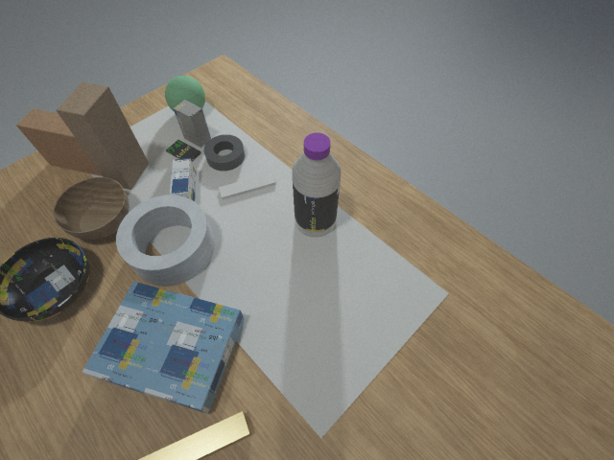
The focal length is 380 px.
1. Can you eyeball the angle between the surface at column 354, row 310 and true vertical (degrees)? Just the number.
90
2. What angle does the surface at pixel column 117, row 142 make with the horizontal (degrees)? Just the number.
90
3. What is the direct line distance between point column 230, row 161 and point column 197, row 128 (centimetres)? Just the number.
7.8
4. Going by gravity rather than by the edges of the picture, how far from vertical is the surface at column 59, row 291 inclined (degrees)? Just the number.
90
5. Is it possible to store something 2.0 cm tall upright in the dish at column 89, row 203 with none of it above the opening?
yes
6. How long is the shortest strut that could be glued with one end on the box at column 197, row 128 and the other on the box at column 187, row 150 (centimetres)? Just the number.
0.9
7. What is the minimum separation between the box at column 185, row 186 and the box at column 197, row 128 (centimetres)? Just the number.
5.8
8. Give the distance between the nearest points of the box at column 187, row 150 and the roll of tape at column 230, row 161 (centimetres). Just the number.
1.1
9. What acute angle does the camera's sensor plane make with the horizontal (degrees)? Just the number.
32
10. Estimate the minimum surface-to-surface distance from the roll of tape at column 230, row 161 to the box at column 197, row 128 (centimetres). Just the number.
1.6
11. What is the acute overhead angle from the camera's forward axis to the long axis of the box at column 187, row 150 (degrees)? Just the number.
56
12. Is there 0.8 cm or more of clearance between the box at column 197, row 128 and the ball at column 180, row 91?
yes
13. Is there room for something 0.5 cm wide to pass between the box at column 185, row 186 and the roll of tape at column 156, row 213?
yes
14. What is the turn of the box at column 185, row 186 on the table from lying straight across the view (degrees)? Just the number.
83
